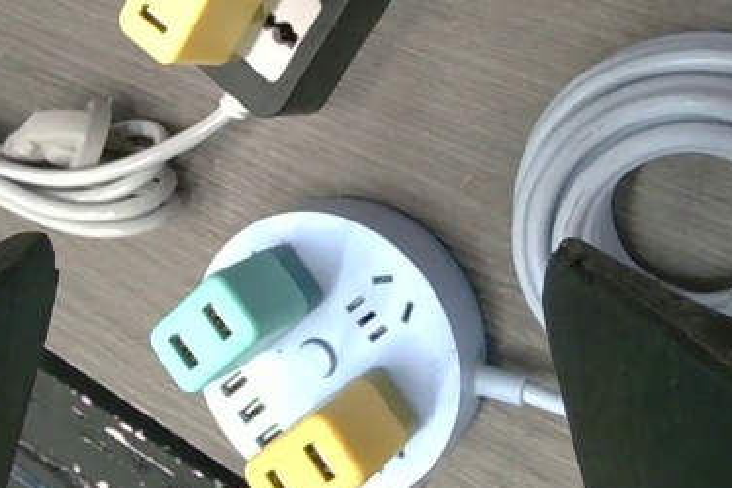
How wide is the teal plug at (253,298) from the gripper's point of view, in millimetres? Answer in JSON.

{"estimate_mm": 28}

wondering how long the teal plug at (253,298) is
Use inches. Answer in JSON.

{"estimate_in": 2.2}

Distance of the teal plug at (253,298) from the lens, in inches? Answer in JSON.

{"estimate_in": 10.5}

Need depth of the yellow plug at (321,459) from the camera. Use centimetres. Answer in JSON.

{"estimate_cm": 25.6}

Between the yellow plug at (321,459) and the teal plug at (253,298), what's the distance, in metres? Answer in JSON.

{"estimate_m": 0.053}

